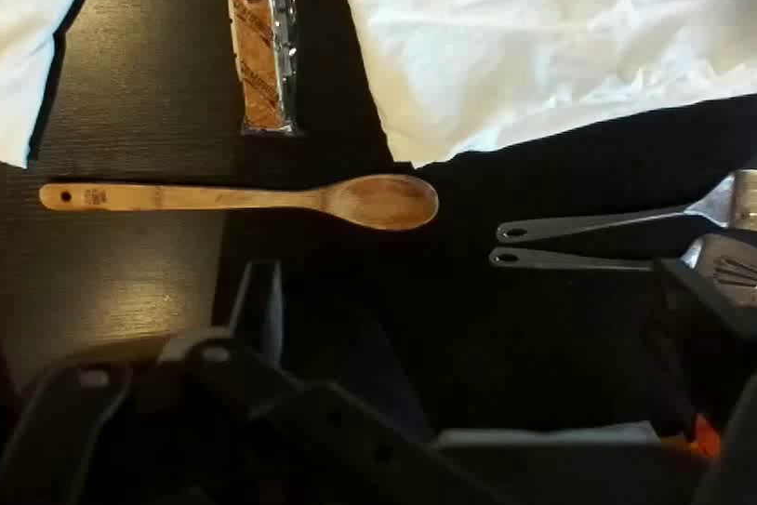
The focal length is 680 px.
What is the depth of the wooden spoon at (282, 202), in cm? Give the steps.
Actual span ≈ 30.4 cm
Edge pixels: (42, 202), (437, 202)
Span in the image = 437 - 42 = 395 px
Distance from the camera = focal length * actual span / span in the image = 680 * 30.4 / 395 = 52.3 cm
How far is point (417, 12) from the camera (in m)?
0.45
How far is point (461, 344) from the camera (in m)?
0.59
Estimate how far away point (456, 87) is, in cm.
47.2
